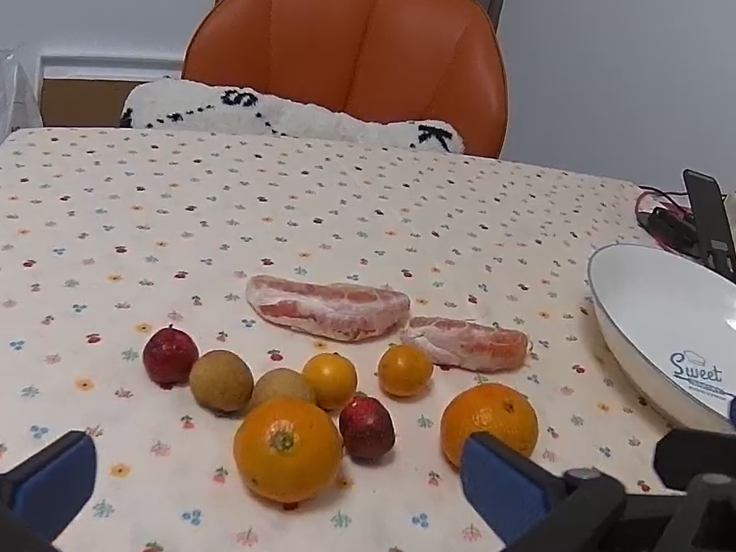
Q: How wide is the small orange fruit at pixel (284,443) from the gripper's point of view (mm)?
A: 38 millimeters
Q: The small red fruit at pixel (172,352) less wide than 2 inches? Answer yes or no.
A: Yes
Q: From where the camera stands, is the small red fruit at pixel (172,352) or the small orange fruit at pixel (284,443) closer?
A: Looks like the small orange fruit.
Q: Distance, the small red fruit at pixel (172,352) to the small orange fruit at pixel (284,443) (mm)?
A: 75 millimeters
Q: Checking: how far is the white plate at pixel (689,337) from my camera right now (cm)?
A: It's roughly 35.8 centimeters from the lens.
